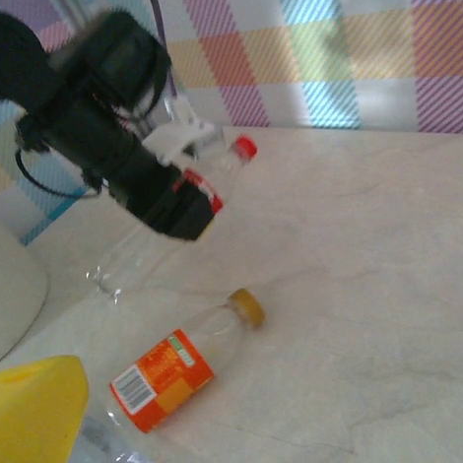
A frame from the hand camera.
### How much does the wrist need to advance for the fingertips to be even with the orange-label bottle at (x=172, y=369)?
175 millimetres.

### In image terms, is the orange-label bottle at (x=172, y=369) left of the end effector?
Yes.

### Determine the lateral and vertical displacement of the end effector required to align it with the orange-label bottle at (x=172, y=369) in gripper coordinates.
Left by 88 millimetres; down by 184 millimetres.

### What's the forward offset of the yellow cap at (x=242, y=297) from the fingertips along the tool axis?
243 millimetres.

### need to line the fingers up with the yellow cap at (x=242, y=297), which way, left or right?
Left.

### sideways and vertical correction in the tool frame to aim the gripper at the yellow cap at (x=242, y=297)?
Left by 31 millimetres; down by 157 millimetres.

